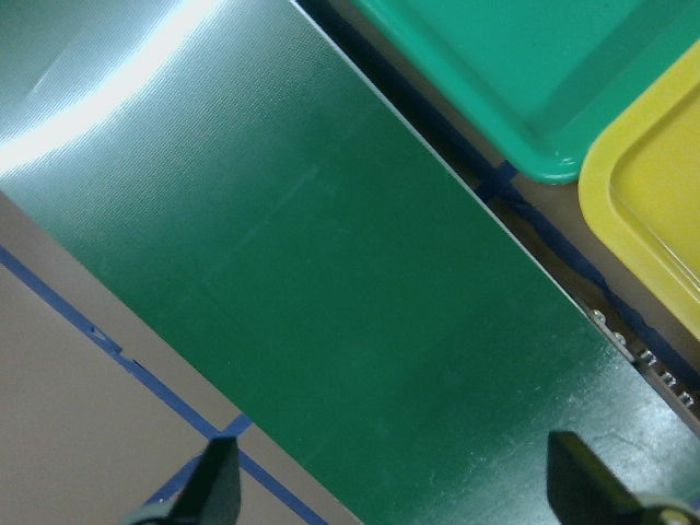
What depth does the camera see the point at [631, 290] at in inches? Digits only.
11.2
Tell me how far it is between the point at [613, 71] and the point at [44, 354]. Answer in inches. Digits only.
14.8
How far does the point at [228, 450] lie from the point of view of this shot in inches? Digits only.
5.3
